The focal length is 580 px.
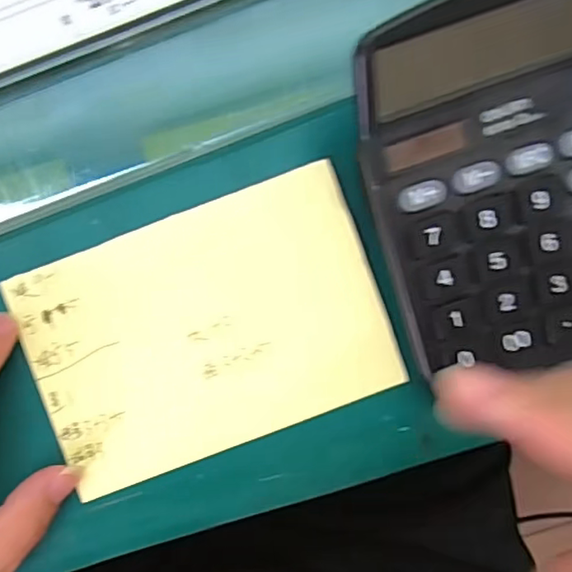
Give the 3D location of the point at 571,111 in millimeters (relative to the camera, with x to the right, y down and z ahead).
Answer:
(104, -63, 267)

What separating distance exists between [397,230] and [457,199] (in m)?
0.024

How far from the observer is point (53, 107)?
0.249m

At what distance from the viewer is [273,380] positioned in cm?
25.5

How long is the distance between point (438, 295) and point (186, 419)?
113mm

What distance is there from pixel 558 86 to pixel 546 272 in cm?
7.0

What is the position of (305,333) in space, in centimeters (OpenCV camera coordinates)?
(0.7, 2.2, 26.1)

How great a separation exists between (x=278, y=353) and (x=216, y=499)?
0.224 ft

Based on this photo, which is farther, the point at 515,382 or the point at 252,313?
the point at 252,313

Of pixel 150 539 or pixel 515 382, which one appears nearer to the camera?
pixel 515 382

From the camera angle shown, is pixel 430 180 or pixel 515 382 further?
pixel 430 180

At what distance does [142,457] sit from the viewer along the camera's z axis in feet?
0.778

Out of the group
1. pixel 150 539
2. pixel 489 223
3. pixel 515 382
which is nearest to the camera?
pixel 515 382

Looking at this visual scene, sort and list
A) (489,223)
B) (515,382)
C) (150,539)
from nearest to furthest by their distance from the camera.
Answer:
(515,382), (150,539), (489,223)

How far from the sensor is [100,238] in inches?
9.61

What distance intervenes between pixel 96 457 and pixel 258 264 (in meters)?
0.109

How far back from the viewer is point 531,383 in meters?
0.182

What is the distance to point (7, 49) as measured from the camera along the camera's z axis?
0.243 meters

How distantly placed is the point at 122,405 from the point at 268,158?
124mm

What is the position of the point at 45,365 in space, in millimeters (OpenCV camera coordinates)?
(-103, 34, 234)

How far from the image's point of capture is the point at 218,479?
0.243 metres

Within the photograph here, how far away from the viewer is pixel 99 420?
0.236 m

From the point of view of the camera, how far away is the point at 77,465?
0.748 feet
